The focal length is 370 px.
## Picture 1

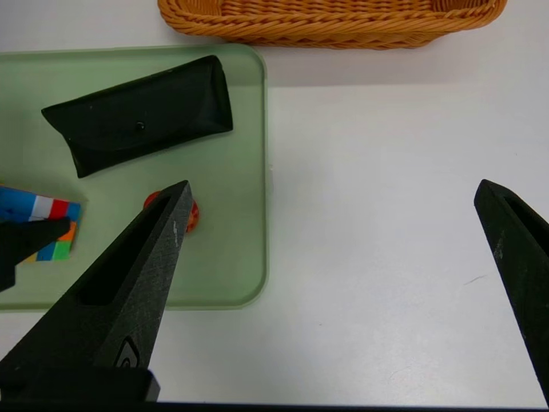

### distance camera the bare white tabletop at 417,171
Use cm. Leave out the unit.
36.6

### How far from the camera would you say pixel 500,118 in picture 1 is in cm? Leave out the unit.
36.8

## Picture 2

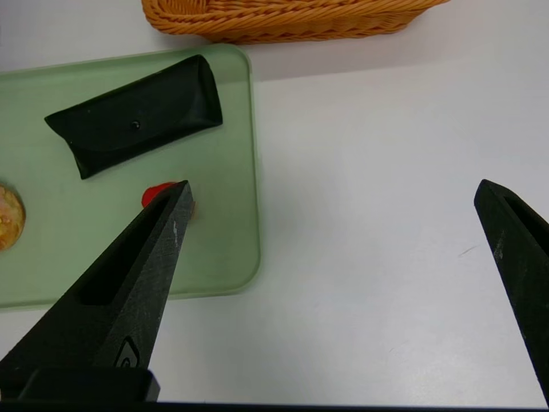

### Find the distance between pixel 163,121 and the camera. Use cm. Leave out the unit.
38.8

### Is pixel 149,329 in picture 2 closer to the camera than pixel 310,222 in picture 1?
Yes

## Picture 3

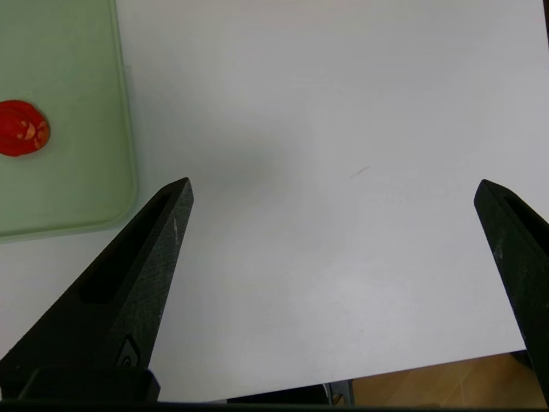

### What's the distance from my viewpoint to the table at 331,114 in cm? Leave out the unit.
34.4

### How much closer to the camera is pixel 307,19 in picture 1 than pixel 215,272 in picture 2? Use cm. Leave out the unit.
7.2

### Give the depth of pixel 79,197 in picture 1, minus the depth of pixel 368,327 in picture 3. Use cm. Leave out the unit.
5.3

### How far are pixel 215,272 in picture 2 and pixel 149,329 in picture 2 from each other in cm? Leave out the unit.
29.4

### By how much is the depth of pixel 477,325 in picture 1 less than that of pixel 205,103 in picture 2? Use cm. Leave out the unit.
5.7

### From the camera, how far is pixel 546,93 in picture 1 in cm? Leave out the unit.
36.8

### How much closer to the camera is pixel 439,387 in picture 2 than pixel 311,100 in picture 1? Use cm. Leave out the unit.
6.1

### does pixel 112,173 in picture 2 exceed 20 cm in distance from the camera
Yes

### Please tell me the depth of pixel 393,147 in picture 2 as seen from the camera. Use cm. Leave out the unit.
37.7

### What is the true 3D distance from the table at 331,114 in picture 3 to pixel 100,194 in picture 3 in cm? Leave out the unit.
22.0

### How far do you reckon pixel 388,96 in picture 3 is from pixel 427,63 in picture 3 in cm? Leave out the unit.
5.1

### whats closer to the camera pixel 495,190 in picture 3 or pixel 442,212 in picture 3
pixel 495,190 in picture 3

